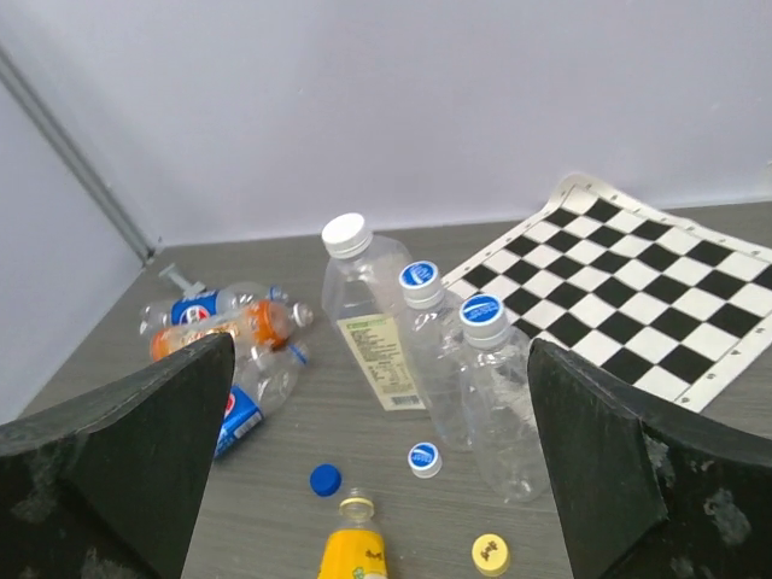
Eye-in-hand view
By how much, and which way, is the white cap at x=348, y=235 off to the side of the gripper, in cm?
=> 3.0 cm to the left or so.
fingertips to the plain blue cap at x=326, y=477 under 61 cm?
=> yes
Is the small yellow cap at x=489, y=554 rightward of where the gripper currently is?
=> yes
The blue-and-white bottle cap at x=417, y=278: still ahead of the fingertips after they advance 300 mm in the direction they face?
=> no
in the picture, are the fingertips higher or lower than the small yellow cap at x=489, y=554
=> In the picture, the fingertips appear higher than the small yellow cap at x=489, y=554.
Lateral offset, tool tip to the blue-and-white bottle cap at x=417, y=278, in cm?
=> 2.4 cm to the right, more or less.
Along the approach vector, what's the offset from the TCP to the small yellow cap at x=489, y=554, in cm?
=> Something like 2.0 cm.
